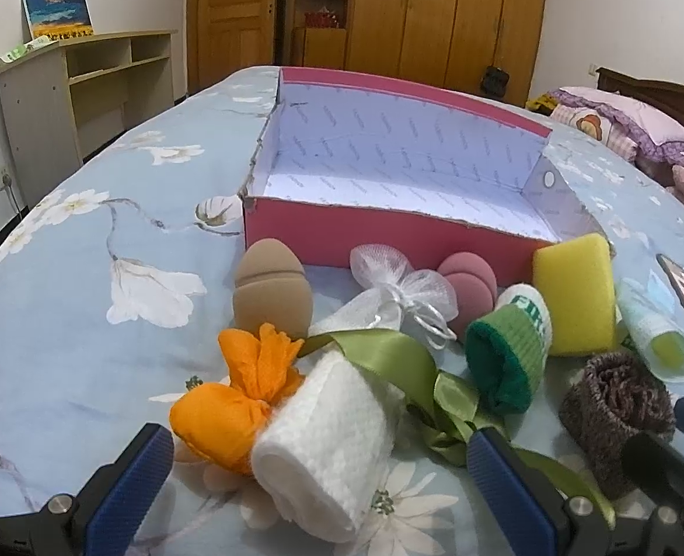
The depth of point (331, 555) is 3.8 inches.
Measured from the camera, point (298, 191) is 11.3 inches away.
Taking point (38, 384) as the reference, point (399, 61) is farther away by 92.4 inches.
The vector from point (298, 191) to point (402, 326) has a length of 6.3 inches.
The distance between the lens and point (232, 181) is 11.4 inches.
